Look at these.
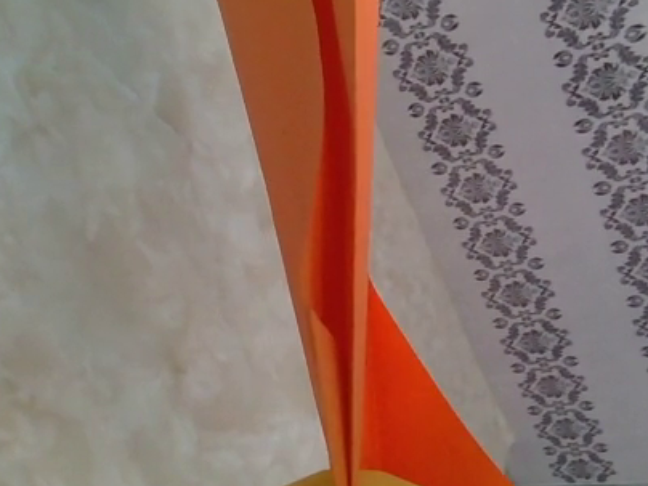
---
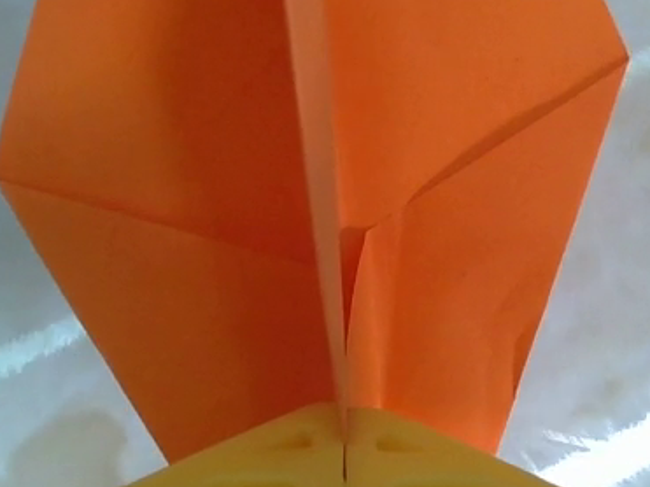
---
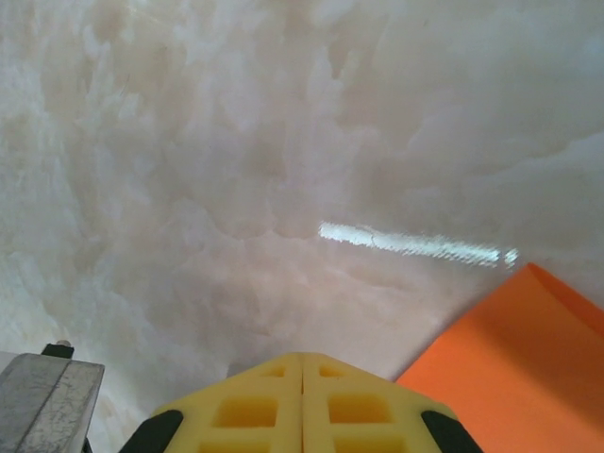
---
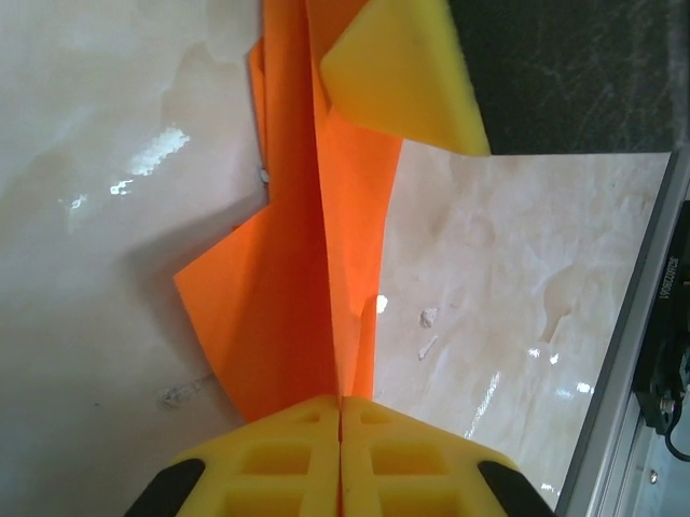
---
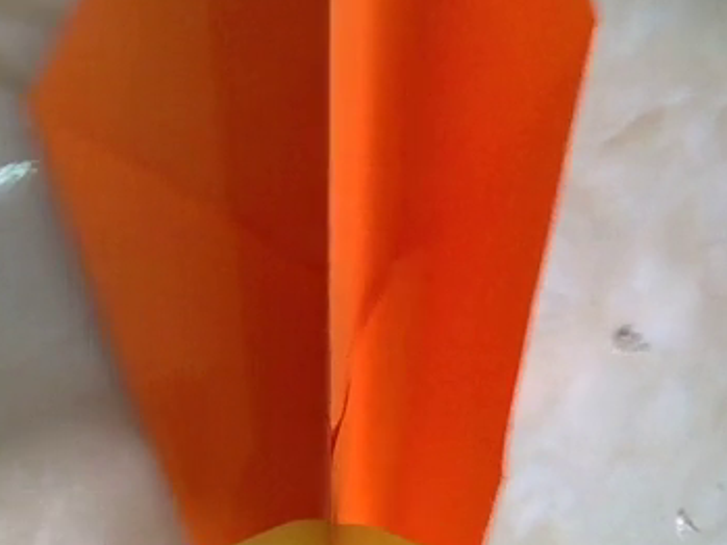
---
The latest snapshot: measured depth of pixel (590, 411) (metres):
0.179
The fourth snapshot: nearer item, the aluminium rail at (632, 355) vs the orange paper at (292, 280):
orange paper
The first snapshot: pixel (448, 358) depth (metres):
0.569
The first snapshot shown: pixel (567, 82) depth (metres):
0.471
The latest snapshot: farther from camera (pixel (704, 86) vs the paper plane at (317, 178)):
pixel (704, 86)
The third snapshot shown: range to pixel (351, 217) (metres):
0.136
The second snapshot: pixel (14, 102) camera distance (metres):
0.136
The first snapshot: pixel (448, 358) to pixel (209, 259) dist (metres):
0.285
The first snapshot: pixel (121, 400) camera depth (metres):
0.300
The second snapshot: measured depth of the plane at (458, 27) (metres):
0.140
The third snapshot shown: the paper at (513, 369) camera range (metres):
0.109
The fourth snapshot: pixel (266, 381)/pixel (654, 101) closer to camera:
pixel (654, 101)
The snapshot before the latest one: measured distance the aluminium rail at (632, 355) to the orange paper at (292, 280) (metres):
0.285
